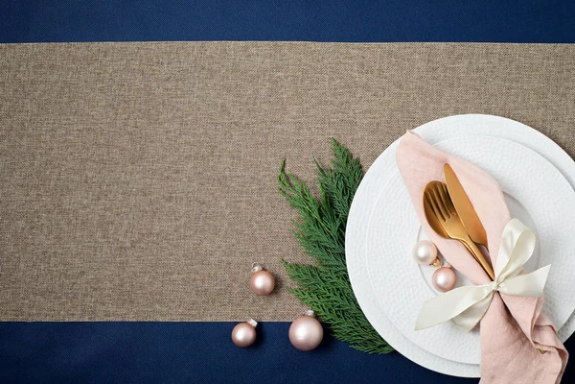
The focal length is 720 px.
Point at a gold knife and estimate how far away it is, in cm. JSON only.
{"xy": [467, 210], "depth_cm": 77.1}
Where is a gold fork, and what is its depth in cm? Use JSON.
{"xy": [449, 221], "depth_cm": 77.7}
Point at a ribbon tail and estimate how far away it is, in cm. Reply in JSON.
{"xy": [452, 305], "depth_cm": 74.4}
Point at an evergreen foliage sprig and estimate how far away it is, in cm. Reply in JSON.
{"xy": [328, 249], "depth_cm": 87.0}
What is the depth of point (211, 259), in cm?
88.8
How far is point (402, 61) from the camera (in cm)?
89.9
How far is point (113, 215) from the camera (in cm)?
89.7
